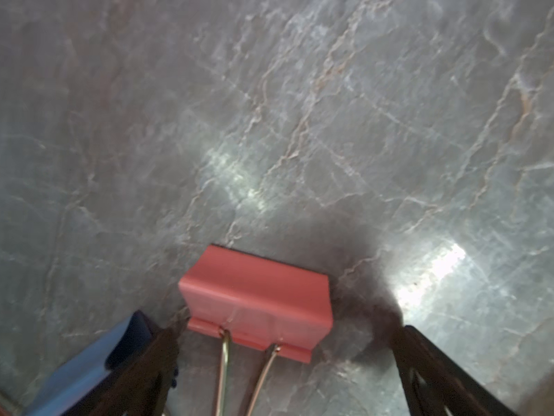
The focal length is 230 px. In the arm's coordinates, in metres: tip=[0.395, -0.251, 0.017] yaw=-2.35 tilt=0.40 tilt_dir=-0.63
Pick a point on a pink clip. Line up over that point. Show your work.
Pink clip: at (256, 295)
Spot straight below the gripper: (286, 338)
Error right in the picture ≈ -0.009 m
Error up in the picture ≈ 0.023 m
Picture right, in the arm's axes = (cos(yaw), sin(yaw)) = (cos(-2.35), sin(-2.35)) = (-0.703, -0.711)
Picture up, in the arm's axes = (-sin(yaw), cos(yaw)) = (0.711, -0.703)
Move = error right · picture right + error up · picture up = -0.009 · (-0.703, -0.711) + 0.023 · (0.711, -0.703) = (0.023, -0.010) m
Goal = tip + move = (0.395, -0.251) + (0.023, -0.010) = (0.418, -0.261) m
Length of the move = √(0.023² + (-0.010)²) = 0.025 m
Lined up before moving (within 0.02 m)? 0.025 ≥ 0.02, so no
